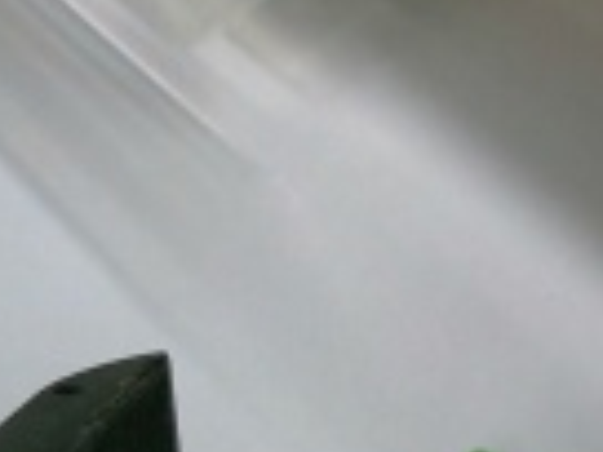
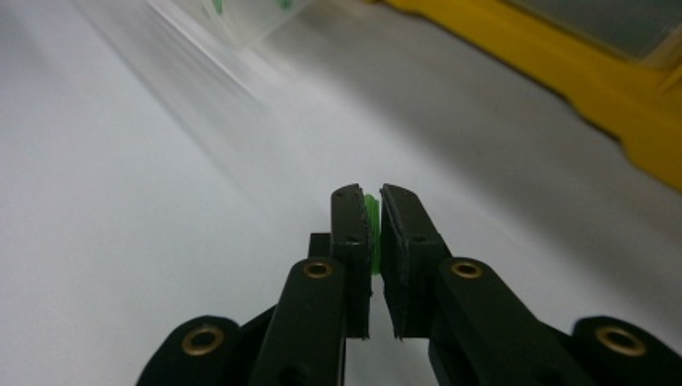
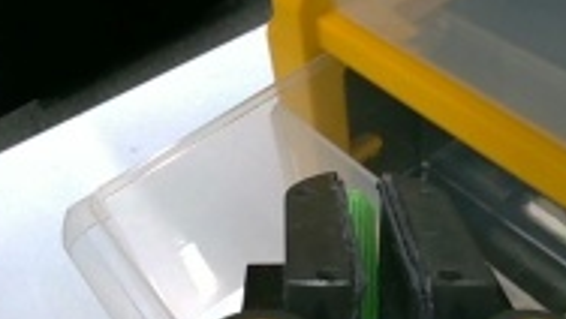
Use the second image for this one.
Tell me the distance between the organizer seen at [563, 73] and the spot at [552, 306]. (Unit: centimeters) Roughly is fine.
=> It comes to 8 centimetres.
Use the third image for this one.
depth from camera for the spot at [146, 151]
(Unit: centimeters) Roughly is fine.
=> Depth: 36 centimetres.
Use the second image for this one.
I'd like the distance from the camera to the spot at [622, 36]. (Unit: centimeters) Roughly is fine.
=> Its depth is about 12 centimetres.
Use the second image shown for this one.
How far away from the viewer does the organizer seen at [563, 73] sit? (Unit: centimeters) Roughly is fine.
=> Somewhere near 13 centimetres.
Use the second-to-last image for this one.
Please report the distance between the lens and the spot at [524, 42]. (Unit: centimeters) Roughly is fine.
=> Its depth is about 13 centimetres.
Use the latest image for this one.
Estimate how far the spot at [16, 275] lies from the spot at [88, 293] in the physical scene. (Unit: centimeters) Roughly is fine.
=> I get 4 centimetres.
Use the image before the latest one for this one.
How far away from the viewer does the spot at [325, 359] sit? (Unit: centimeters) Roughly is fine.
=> Its depth is about 5 centimetres.
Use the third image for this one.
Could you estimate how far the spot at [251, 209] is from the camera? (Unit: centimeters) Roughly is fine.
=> Looks like 23 centimetres.
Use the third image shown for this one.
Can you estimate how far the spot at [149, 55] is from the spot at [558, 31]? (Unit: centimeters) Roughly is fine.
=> About 138 centimetres, straight-line.
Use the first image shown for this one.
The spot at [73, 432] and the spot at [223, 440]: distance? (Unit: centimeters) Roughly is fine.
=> Around 9 centimetres.
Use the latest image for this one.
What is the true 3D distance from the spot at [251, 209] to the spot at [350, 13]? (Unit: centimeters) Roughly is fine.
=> Around 8 centimetres.
